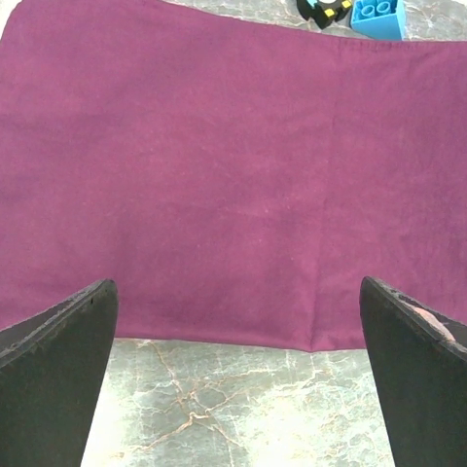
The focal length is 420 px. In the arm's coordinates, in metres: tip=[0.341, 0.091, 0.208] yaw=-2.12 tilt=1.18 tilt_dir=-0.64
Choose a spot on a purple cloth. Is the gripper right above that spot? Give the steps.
Purple cloth: pixel (231, 162)
Where the gripper would land: (184, 325)
Gap right in the picture ≈ 0.037 m
Gap up in the picture ≈ 0.141 m
Picture right, in the arm's axes = (cos(yaw), sin(yaw)) = (cos(-2.12), sin(-2.12)) = (-0.522, -0.853)
Picture up, in the arm's axes = (-sin(yaw), cos(yaw)) = (0.853, -0.522)
Move = gap right · picture right + gap up · picture up = 0.037 · (-0.522, -0.853) + 0.141 · (0.853, -0.522) = (0.101, -0.105) m
Goal = tip + move = (0.341, 0.091) + (0.101, -0.105) = (0.442, -0.014) m
Length of the move = √(0.101² + (-0.105)²) = 0.146 m
Lined up (within 0.02 m)? 0.146 ≥ 0.02, so no
